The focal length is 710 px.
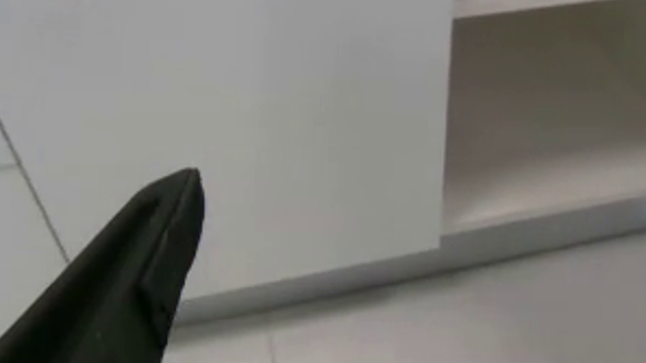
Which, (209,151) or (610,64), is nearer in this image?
(209,151)

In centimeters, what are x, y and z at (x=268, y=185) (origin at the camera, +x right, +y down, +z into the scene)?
(-5.0, 0.5, 71.7)

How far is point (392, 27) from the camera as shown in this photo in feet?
2.095

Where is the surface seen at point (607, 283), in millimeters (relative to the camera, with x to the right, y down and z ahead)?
(373, 133, 889)

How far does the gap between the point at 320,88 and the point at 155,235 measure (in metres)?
0.556

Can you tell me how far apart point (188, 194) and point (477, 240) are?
2.641ft

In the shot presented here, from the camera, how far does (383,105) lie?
68.8cm

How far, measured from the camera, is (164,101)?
64.1 centimetres

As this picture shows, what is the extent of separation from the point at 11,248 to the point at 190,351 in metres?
0.247

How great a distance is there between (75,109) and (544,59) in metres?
0.682

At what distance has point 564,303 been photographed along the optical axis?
2.860 ft

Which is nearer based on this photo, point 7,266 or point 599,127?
point 7,266

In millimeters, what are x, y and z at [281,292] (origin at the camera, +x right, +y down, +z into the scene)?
(-47, 136, 887)

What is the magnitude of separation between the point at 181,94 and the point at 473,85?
502 millimetres

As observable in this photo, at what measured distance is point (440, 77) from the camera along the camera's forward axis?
0.678 m

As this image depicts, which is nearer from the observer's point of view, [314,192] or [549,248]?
[314,192]

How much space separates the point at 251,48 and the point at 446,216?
1.094ft

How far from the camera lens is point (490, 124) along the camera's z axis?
94.9cm

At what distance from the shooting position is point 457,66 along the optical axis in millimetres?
1037

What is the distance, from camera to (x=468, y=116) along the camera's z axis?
966 mm

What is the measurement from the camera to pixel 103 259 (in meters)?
0.108
